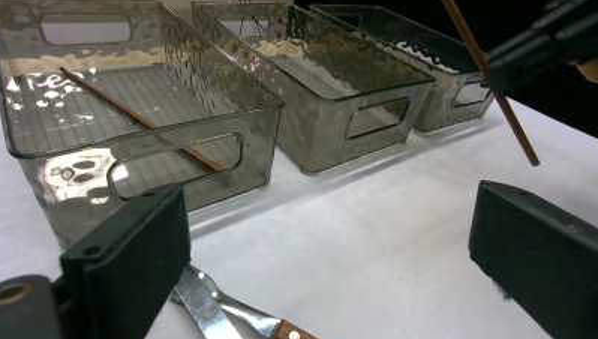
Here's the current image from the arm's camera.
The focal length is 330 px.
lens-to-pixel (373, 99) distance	27.9 cm
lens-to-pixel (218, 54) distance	29.0 cm
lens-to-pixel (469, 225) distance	28.0 cm
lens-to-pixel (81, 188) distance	17.4 cm
